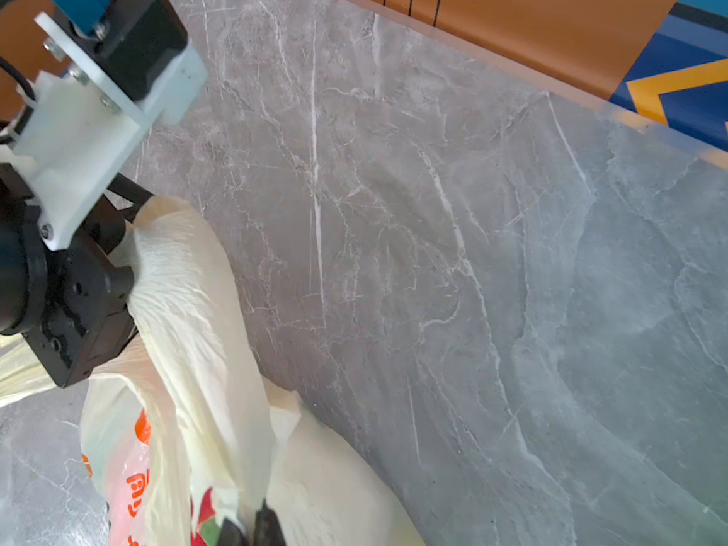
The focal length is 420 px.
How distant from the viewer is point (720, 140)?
1.597 ft

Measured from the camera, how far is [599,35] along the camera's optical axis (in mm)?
473

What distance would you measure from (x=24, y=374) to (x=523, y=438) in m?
0.346

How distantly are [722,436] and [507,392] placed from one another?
136mm

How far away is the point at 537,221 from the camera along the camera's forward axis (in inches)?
17.06

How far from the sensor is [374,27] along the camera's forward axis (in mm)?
532

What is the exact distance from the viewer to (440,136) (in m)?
0.469

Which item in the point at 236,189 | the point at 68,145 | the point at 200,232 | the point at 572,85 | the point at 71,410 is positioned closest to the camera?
the point at 68,145

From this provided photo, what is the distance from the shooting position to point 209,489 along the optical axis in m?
0.103

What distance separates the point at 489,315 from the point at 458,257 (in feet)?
0.181

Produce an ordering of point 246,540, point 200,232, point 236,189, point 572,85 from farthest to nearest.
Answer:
point 572,85 → point 236,189 → point 200,232 → point 246,540

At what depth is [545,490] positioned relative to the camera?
346 millimetres

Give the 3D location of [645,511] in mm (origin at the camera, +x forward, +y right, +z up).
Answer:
(346, 186, -155)

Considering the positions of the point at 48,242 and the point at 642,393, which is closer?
the point at 48,242

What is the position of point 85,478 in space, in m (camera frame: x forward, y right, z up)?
(0.324, -0.245, -0.172)

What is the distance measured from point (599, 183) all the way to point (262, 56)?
0.378 meters

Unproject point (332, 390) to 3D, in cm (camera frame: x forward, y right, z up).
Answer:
(36.6, -3.0, -9.4)

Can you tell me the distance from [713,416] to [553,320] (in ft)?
0.371

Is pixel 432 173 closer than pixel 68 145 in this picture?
No

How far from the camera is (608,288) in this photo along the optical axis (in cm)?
41.0

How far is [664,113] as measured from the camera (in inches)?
19.48

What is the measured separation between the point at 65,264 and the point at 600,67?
1.705 ft

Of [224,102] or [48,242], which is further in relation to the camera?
[224,102]
